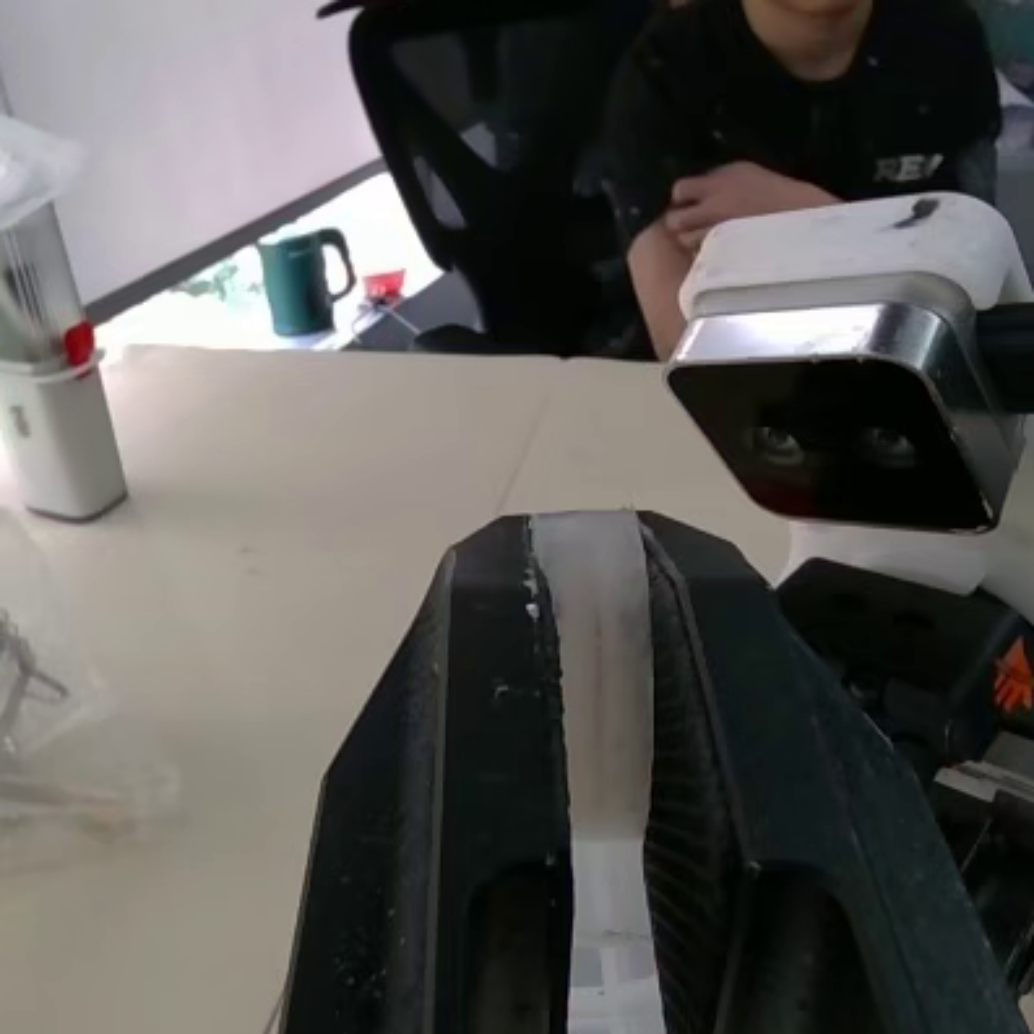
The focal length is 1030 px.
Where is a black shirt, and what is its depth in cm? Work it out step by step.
Pixel: (907, 123)
Opposite edges: (609, 115), (994, 72)
Apparent size = √((994 − 609)² + (115 − 72)²) = 387 px
Actual size ≈ 37.9 cm
Depth = focal length × actual size ÷ apparent size = 1030 × 37.9 ÷ 387 = 100.9 cm
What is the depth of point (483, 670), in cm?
7.0
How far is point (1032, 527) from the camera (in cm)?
15.7
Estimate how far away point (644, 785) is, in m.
0.087
